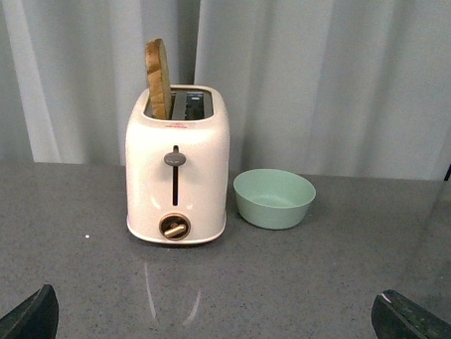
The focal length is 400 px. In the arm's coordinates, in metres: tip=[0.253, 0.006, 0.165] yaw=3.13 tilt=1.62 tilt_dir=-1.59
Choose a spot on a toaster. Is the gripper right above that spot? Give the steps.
Toaster: pixel (177, 165)
Where the gripper would land: below the image
Offset right in the image: about -0.003 m
Offset up in the image: about 0.339 m
Image right, in the arm's axes = (cos(yaw), sin(yaw)) = (cos(3.13), sin(3.13)) = (-1.000, 0.012)
Image up, in the arm's axes = (-sin(yaw), cos(yaw)) = (-0.012, -1.000)
Move = offset right * image right + offset up * image up = -0.003 * (-1.000, 0.012) + 0.339 * (-0.012, -1.000) = (-0.001, -0.339) m
Goal = tip + move = (0.253, 0.006) + (-0.001, -0.339) = (0.252, -0.333) m
Length of the move = sqrt((-0.001)^2 + (-0.339)^2) = 0.339 m
Lined up (within 0.02 m)? 0.339 >= 0.02, so no
